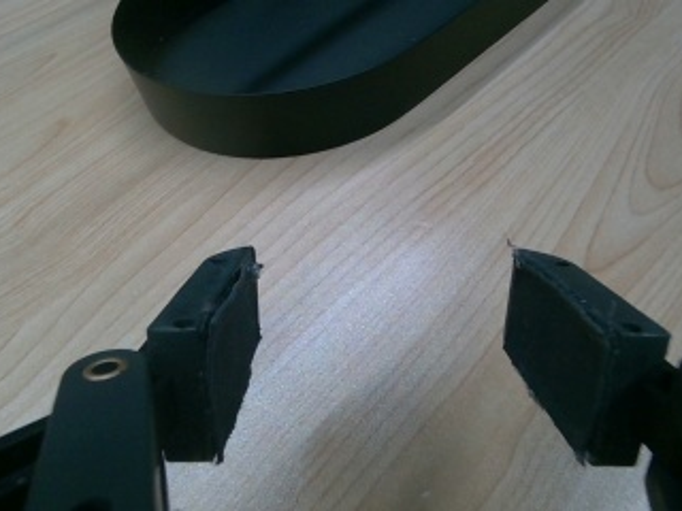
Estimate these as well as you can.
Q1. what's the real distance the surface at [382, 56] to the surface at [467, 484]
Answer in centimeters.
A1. 18.1 cm

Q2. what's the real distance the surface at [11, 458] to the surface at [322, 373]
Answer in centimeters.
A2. 8.6 cm

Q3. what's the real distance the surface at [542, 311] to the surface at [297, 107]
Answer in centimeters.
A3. 12.0 cm

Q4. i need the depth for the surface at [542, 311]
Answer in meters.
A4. 0.086 m

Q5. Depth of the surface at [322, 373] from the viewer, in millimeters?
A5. 138 mm

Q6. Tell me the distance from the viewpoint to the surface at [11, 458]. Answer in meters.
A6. 0.061 m

